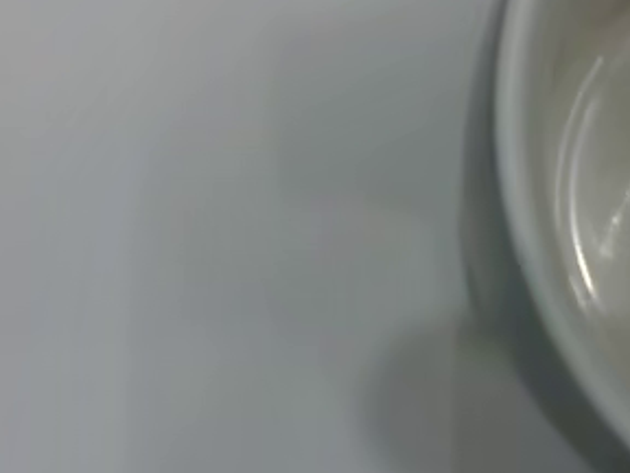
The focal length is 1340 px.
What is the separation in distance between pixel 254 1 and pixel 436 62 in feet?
0.103

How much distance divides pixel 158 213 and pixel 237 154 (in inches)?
0.63

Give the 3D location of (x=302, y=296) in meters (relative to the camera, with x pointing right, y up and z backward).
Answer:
(-0.002, -0.010, -0.216)

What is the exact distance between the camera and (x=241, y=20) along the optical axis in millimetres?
222

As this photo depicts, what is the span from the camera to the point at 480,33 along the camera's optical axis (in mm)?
213

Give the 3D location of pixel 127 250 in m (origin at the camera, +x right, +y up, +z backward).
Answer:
(-0.030, -0.002, -0.223)

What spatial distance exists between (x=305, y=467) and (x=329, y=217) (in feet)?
0.132

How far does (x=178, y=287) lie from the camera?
22.0 centimetres

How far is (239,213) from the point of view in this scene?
0.219 metres

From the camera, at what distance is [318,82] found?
218mm

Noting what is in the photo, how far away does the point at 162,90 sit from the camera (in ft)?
0.734

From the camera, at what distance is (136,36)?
0.225 m

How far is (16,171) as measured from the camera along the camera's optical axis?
0.228m

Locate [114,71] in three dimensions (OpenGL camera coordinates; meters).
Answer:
(-0.032, 0.027, -0.226)

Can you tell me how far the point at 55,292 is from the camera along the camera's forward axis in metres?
0.225

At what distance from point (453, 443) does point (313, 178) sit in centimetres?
4.8

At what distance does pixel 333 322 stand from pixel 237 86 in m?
0.041
